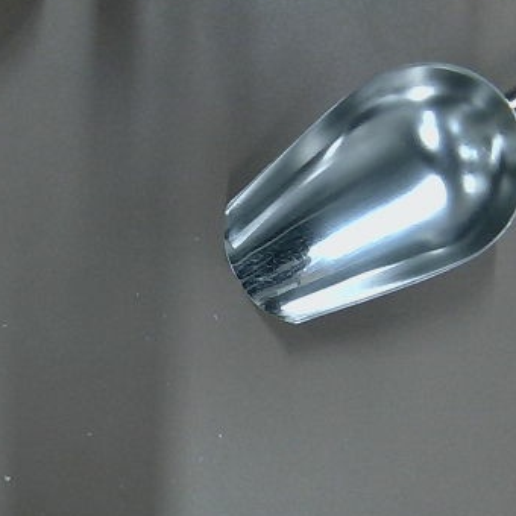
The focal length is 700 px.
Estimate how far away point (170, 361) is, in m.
0.376
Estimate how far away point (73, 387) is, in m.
0.381
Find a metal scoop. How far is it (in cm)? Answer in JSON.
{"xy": [399, 187], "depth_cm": 33.9}
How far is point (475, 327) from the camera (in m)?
0.362
